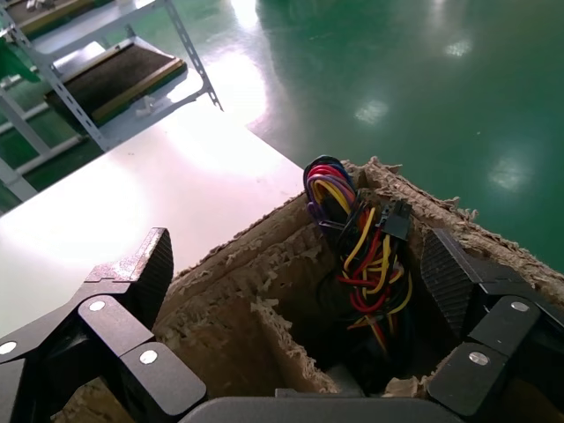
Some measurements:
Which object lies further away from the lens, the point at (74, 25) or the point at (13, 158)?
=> the point at (13, 158)
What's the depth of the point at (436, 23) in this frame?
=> 2.12 m
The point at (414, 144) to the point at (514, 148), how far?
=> 0.35 m
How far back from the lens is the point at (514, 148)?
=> 1.42 m
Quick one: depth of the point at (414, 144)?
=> 1.60 m
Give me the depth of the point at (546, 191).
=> 1.27 m
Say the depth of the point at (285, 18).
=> 2.79 m
